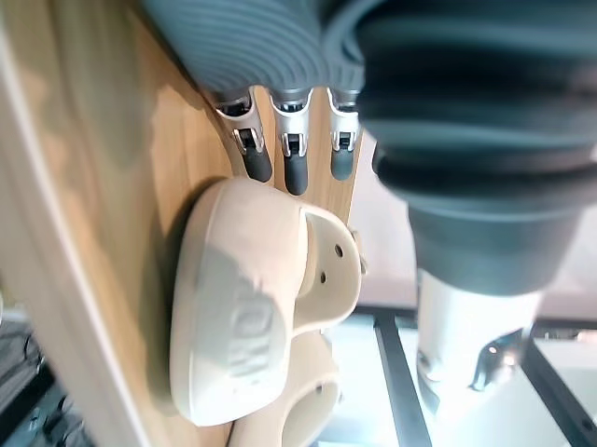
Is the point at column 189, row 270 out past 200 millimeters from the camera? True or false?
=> false
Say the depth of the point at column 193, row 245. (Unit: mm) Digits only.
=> 67
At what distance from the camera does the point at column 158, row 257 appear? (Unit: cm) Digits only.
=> 7.0
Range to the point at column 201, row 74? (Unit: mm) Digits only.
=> 56
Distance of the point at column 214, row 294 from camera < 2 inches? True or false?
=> false
